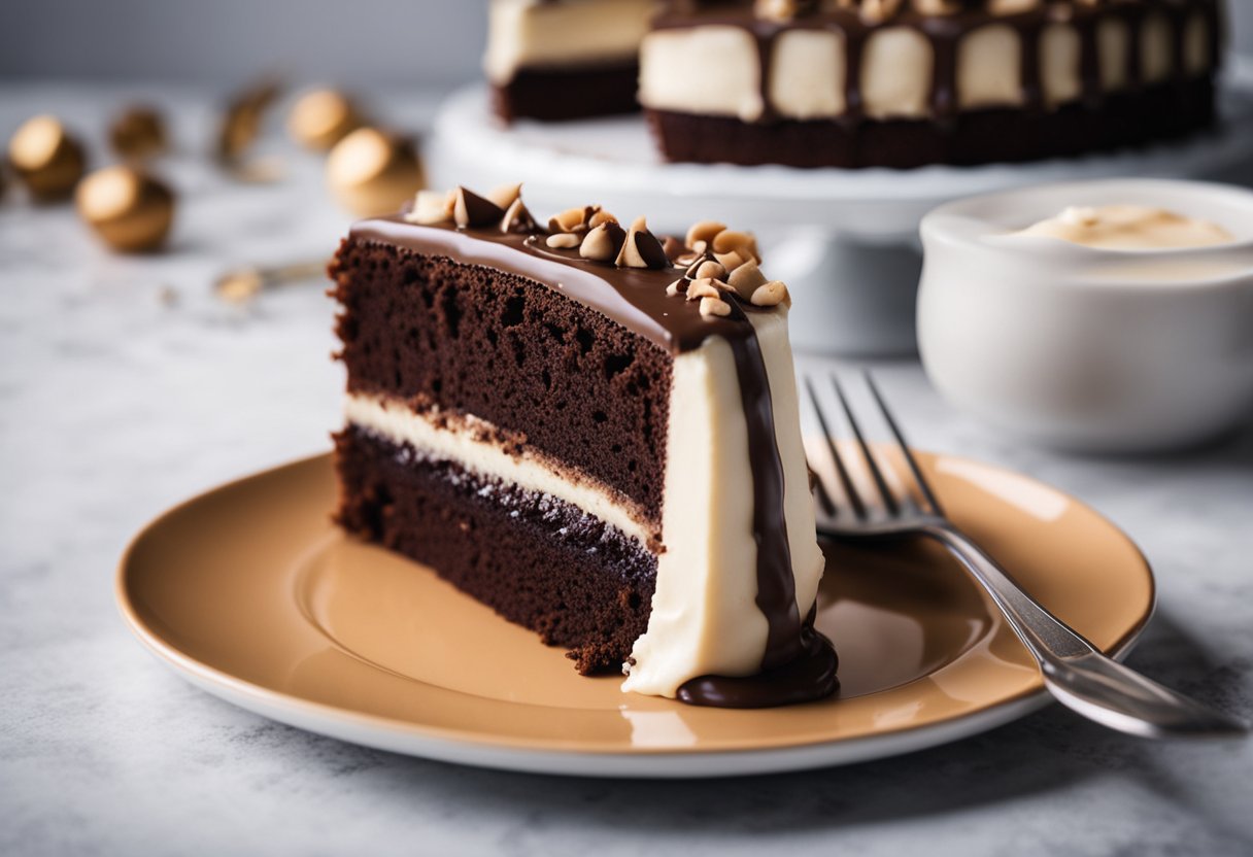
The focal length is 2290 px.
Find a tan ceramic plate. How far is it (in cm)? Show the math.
Position in the image: (554, 719)
Opposite edges: (140, 637), (1132, 637)
Size in pixels = 1132 - 140 = 992 px
Actual size ~ 19.2 cm
Depth = focal length * actual size / size in pixels = 2290 * 19.2 / 992 = 44.3 cm
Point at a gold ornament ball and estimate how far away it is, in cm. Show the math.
Position in the image: (127, 208)
Opposite edges: (79, 184), (168, 230)
Size in pixels = sqrt((168 - 79)**2 + (230 - 184)**2) = 100 px
Actual size ~ 3.3 cm
Depth = focal length * actual size / size in pixels = 2290 * 3.3 / 100 = 75.6 cm
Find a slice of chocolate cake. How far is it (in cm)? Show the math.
Position in the image: (586, 439)
Opposite edges: (369, 220), (835, 683)
Size in pixels = sqrt((835 - 369)**2 + (683 - 220)**2) = 657 px
Actual size ~ 13.2 cm
Depth = focal length * actual size / size in pixels = 2290 * 13.2 / 657 = 46.0 cm
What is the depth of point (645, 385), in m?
0.44
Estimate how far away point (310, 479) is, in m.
0.52
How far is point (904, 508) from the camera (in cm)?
49.0
